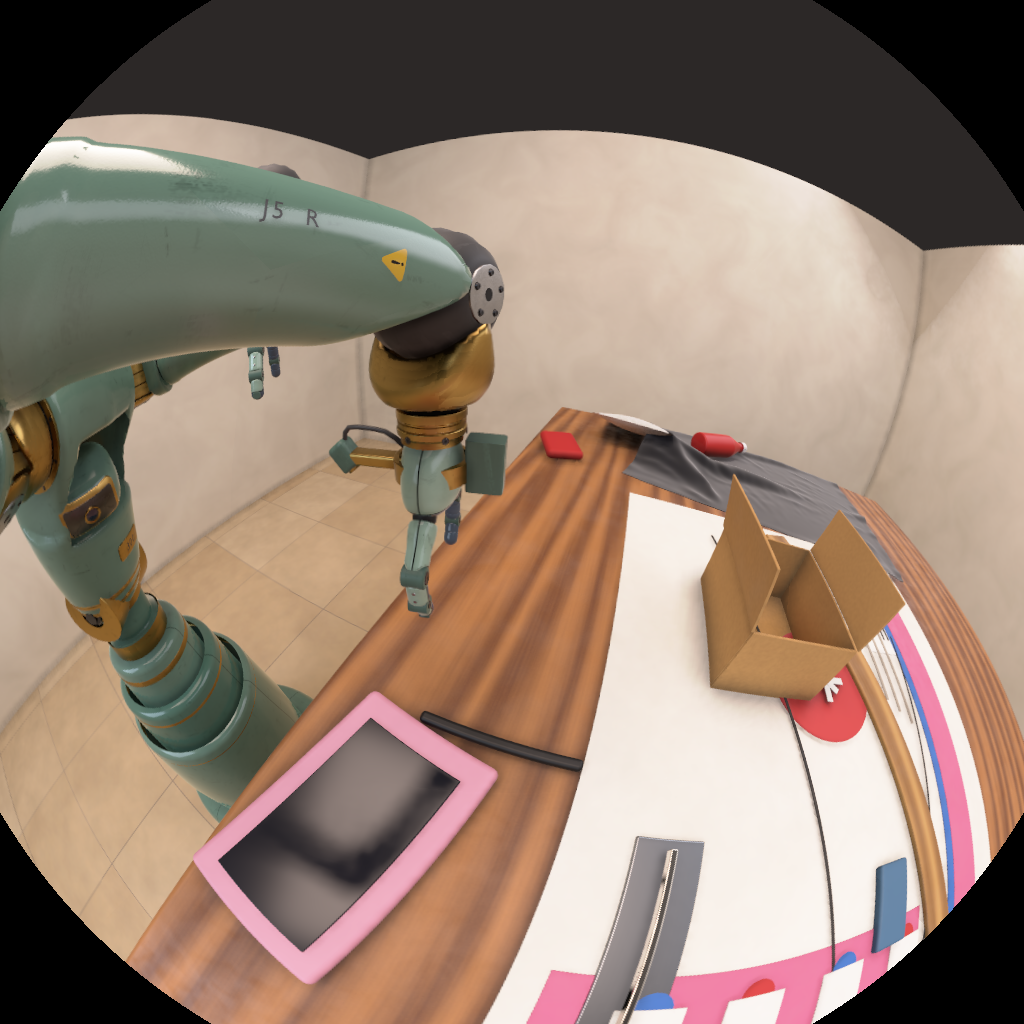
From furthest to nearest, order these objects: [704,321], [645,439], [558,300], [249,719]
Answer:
[558,300], [704,321], [645,439], [249,719]

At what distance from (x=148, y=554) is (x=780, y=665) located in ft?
7.326

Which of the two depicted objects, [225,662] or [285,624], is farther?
[285,624]

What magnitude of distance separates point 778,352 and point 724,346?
1.105ft

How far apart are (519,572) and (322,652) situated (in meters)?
1.006

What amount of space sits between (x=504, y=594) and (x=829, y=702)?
42.0 cm

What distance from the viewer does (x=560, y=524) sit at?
53.4cm

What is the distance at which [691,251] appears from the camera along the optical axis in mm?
1378

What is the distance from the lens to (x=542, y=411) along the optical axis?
2.137m

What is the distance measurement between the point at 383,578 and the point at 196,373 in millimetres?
1420

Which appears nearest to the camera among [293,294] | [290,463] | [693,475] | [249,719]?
[293,294]

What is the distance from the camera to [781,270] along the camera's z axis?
122.4cm

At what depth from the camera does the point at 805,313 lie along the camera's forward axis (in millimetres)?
1283

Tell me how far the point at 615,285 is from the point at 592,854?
2.134m

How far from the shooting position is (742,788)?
197 millimetres

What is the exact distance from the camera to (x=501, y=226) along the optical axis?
63.68 inches

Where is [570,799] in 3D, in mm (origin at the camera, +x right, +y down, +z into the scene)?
(45, 221, 211)

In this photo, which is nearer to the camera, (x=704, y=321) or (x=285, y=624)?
(x=285, y=624)

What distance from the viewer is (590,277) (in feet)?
5.388

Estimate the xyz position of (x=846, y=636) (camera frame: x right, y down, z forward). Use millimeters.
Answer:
(345, 128, 238)

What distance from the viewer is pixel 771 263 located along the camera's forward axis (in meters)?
1.230

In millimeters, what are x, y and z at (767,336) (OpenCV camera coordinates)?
(1403, -964, 1448)

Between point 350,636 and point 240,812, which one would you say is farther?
point 350,636
